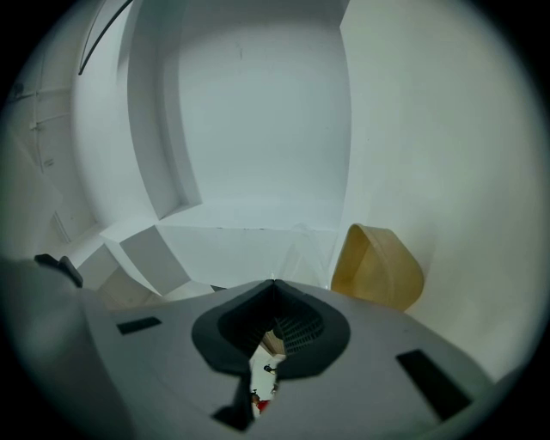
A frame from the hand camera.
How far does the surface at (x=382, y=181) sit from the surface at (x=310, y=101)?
I'd say 36.6 cm.
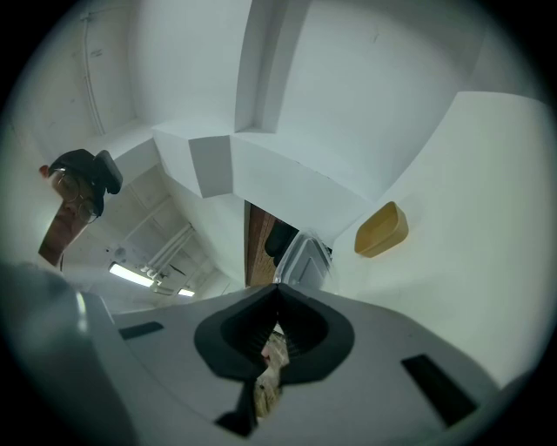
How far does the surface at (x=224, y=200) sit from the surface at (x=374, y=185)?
I'd say 111.0 cm.
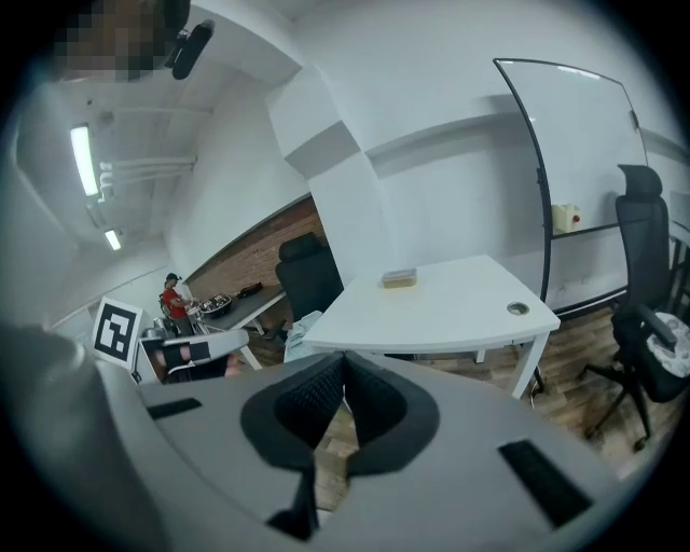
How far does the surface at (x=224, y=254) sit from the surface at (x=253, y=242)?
I'd say 80.9 cm.
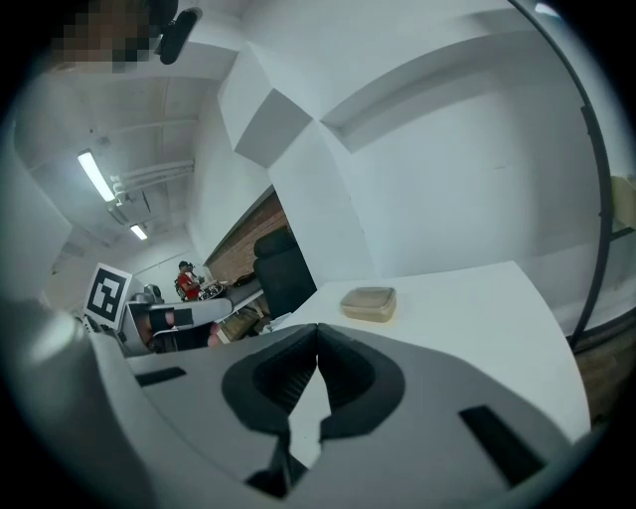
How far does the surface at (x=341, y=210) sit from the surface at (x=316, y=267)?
I'd say 36.0 cm.
